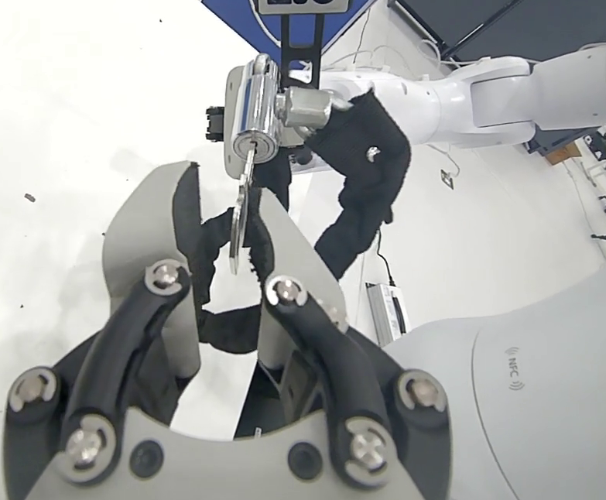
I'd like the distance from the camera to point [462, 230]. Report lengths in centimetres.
approximately 251.5 centimetres
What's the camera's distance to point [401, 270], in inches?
approximately 74.4 inches
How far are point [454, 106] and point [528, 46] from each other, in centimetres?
approximately 424.2 centimetres
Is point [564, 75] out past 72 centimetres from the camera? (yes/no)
no
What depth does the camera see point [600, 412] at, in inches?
approximately 11.7 inches
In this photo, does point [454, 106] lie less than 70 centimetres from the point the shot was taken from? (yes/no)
yes
